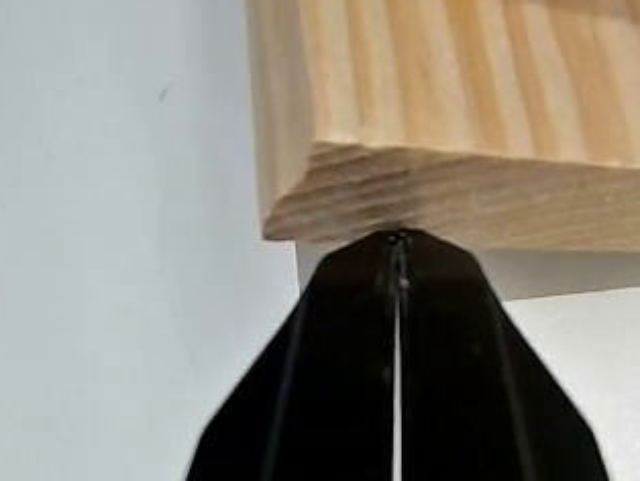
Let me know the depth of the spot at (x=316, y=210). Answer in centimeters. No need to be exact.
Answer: 9
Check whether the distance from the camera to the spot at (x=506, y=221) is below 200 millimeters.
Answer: Yep.
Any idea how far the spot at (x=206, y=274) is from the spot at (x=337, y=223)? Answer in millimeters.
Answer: 65
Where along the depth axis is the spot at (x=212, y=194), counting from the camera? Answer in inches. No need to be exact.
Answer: 6
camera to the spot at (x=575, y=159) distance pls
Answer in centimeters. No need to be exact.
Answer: 8
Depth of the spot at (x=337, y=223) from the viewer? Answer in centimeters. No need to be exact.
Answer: 10
